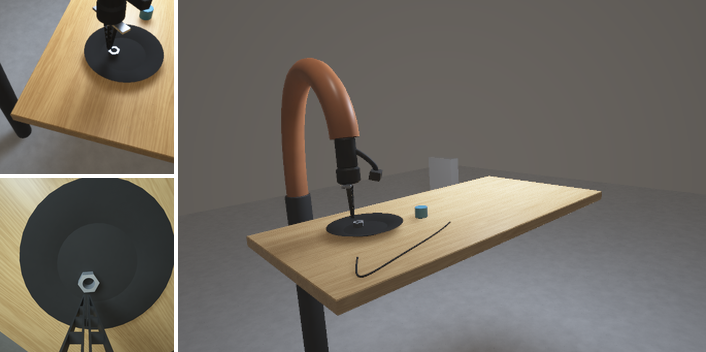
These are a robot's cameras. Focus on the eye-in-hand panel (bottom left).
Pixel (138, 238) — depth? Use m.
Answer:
approx. 0.120 metres
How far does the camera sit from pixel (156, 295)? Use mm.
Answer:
approx. 133 millimetres
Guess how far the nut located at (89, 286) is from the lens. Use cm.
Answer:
approx. 13.0 centimetres
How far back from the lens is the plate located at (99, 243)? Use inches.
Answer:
approx. 4.8 inches
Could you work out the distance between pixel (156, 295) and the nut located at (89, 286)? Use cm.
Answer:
approx. 10.0 centimetres
